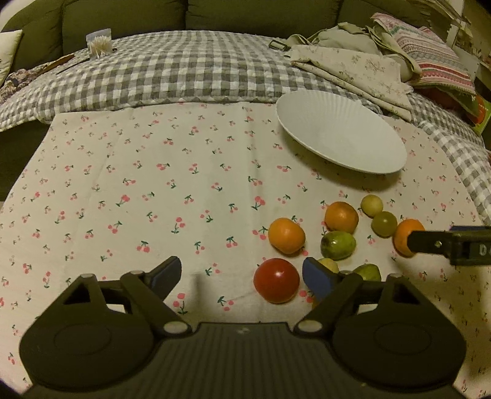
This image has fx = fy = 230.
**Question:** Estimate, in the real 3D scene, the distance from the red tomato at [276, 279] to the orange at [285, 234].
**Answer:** About 4 centimeters apart.

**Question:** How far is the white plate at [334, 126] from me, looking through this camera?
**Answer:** Around 35 centimeters.

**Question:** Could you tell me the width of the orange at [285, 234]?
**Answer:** I'd put it at 4 centimeters.

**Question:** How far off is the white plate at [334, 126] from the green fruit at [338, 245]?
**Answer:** Somewhere around 24 centimeters.

